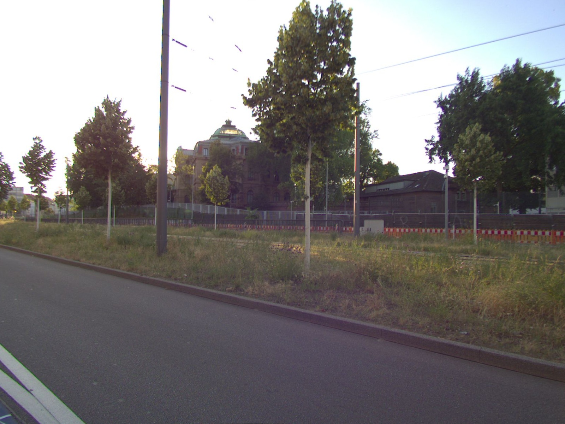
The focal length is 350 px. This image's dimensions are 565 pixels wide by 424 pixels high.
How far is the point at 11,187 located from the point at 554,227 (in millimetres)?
42791

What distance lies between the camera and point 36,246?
1471cm

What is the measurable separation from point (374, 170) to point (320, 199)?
27.7 m

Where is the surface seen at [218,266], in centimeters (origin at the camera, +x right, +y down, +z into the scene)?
(-150, 124, 811)

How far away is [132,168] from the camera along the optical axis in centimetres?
1415

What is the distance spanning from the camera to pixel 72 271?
9303 millimetres

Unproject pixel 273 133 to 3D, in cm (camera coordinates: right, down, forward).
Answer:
(-21, -179, 823)

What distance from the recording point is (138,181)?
226 ft

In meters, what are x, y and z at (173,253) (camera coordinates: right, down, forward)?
(-3.57, 1.30, 11.24)

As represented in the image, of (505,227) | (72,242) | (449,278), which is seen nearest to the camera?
(449,278)

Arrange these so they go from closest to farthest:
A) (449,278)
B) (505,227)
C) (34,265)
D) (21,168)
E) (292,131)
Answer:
(292,131) < (449,278) < (34,265) < (21,168) < (505,227)

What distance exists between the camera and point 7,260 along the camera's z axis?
1133 cm

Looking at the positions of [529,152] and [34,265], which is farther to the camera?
[529,152]

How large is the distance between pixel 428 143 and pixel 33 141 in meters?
40.1

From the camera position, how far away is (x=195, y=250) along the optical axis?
11.4 m

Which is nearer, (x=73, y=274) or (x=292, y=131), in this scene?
(x=292, y=131)

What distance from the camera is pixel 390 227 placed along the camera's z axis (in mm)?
32675

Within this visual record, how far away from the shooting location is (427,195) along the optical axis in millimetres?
59321

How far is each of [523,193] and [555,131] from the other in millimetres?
24650

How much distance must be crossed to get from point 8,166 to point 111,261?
79.6ft

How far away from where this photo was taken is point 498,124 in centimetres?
3170

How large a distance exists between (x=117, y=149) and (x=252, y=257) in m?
7.22

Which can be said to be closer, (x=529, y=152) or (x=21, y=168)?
(x=21, y=168)
